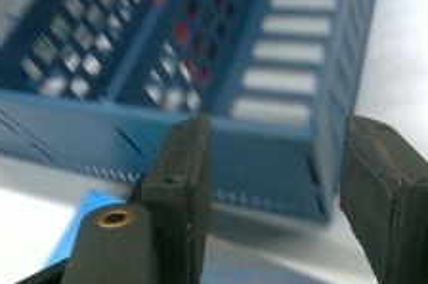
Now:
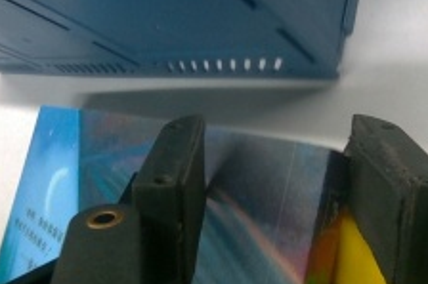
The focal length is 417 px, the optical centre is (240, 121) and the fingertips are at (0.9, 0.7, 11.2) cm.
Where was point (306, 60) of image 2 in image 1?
[317, 207]
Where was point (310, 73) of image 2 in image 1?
[307, 216]
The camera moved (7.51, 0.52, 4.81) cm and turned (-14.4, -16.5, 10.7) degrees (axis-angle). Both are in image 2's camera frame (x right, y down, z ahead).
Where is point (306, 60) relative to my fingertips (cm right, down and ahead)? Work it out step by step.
In image 1: (317, 207)
Lens distortion: small
With the camera's turn undone = (317, 207) rotated by (14.4, 16.5, -10.7) degrees = (456, 75)
Parallax in x = 456 − 306 = 150 px
Pixels from centre = 456 − 240 = 216 px
Depth = (focal length × move right − pixels from centre × move ahead) ÷ parallax = (417 × 7.51 − 216 × 4.81) ÷ 150 = (3131.67 − 1038.96) ÷ 150 = 2092.71 ÷ 150 = 14.0 cm
Right of the camera = (x − centre x) × depth ÷ focal length = (306 − 240) × 14.0 ÷ 417 = 2.2 cm
Down from the camera = (y − centre y) × depth ÷ focal length = (60 − 121) × 14.0 ÷ 417 = -2.0 cm
Offset = (right, down, depth) − fingertips = (2.2, -2.0, 14.0) − (0.9, 0.7, 11.2) = (1.3, -2.7, 2.8) cm
Would closing now pinch that exact spot? no
